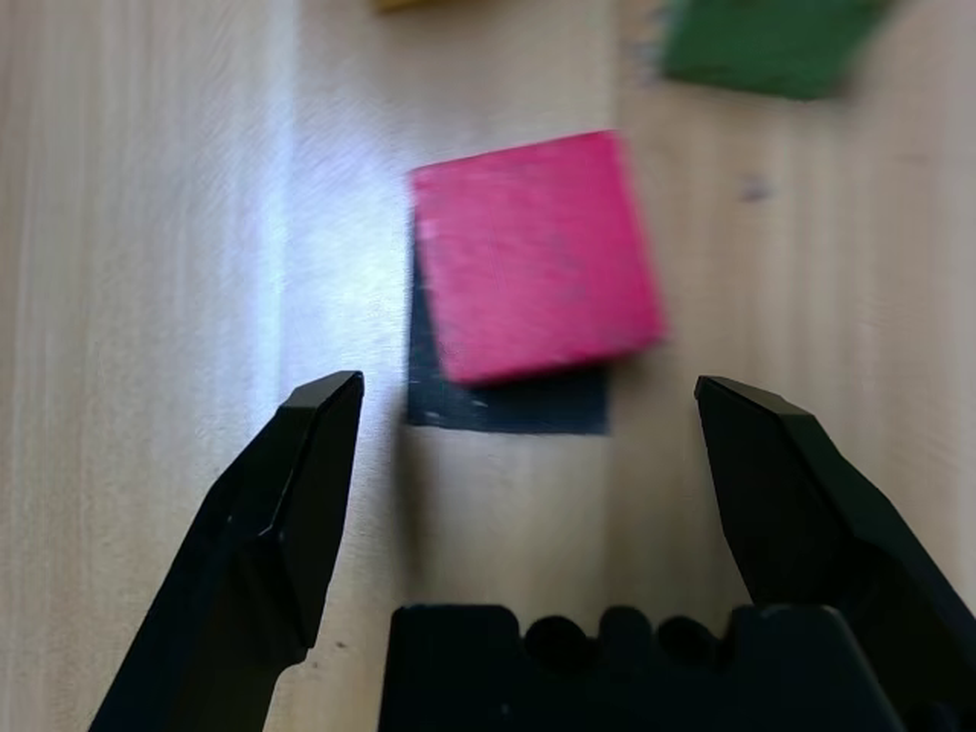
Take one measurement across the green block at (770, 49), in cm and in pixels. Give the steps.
Real size ≈ 4.2 cm
Endpoints: (665, 49), (856, 49)
Apparent size = 856 - 665 = 191 px
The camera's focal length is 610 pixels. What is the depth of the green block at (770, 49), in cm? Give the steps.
Distance from the camera = focal length * real size / apparent size = 610 * 4.2 / 191 = 13.4 cm
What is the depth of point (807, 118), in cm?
14.8
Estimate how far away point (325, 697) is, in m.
0.139
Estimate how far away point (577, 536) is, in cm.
14.1
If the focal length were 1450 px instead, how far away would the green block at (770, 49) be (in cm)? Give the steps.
Distance from the camera = focal length * real size / apparent size = 1450 * 4.2 / 191 = 31.9 cm
